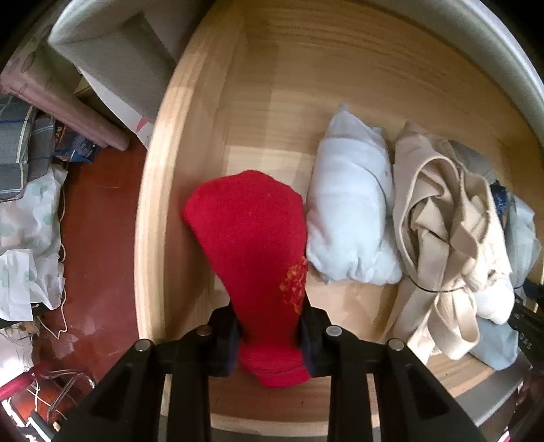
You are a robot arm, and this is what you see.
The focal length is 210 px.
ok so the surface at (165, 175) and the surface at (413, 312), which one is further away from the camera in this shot surface at (413, 312)
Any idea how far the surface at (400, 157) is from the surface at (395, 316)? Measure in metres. 0.104
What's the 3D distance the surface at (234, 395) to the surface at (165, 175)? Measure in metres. 0.128
